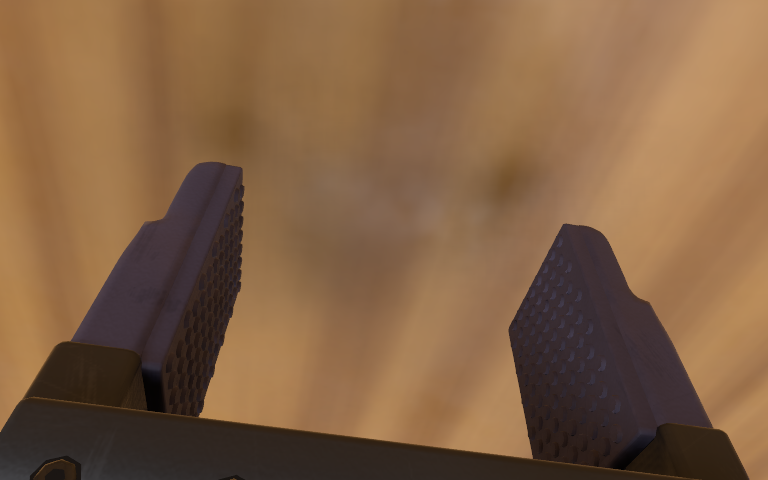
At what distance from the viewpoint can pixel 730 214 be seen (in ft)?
0.523

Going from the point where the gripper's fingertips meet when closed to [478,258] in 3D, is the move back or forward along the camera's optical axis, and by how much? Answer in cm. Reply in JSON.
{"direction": "forward", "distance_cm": 4.2}

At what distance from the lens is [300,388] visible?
22.1cm

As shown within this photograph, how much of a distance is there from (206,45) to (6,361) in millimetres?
164

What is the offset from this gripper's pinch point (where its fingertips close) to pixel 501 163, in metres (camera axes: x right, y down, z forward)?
(0.031, -0.025, 0.019)

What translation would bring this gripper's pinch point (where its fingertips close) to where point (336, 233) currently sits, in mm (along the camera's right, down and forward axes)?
(-16, -6, 37)

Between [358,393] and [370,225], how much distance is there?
3.45 inches

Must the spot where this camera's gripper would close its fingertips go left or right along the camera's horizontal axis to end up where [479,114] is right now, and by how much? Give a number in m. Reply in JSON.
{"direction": "right", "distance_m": 0.023}

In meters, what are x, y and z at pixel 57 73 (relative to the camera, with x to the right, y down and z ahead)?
(-0.082, -0.042, 0.137)

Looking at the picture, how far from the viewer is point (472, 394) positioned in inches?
8.68

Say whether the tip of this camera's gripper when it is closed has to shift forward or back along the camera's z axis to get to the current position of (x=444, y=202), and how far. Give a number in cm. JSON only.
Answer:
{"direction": "forward", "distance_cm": 2.8}

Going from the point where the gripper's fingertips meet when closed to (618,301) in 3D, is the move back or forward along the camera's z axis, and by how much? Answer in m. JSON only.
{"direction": "back", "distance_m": 0.027}

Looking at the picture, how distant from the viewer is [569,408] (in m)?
0.105

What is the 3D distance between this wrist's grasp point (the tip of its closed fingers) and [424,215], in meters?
0.035

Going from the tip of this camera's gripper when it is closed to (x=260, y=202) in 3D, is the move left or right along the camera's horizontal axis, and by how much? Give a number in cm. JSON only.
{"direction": "left", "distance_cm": 3.8}

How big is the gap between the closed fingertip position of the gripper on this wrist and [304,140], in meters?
0.042

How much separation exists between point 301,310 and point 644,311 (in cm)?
11.8

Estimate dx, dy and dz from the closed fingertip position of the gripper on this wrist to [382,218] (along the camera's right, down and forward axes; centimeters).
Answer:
(-0.2, -1.1, 3.2)

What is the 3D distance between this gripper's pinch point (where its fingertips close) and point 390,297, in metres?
0.056

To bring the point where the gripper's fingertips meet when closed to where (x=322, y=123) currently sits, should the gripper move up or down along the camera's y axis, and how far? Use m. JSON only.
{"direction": "up", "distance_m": 0.035}
